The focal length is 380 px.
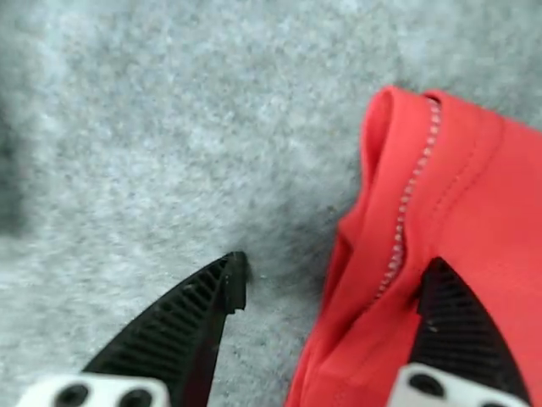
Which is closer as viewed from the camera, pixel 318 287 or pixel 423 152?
pixel 423 152

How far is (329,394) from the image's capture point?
123 mm

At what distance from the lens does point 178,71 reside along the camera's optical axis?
0.096 meters

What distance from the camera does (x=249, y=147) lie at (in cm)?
10.4

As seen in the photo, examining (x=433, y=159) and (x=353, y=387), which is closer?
(x=433, y=159)

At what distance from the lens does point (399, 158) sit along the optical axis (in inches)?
3.94

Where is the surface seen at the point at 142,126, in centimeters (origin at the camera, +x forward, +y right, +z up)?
(10.0, -3.1, 1.9)

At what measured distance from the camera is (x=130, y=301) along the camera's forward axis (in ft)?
0.392

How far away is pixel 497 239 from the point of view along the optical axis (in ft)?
0.369

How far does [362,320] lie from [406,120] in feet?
0.190

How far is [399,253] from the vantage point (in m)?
0.108

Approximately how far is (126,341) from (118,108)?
0.056 metres

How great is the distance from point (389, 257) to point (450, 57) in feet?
0.177

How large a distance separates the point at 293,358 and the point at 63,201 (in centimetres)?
8.7

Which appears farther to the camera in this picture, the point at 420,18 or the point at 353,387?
the point at 353,387

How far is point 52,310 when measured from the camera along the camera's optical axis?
11.9 cm

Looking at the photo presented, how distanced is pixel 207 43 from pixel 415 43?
0.167 ft

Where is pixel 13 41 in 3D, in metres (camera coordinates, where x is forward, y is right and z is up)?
(0.091, -0.059, 0.037)

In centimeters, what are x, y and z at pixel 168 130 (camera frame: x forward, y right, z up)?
(10.1, -2.4, 1.8)

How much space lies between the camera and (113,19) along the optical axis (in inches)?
3.57

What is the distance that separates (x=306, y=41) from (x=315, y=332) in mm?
82
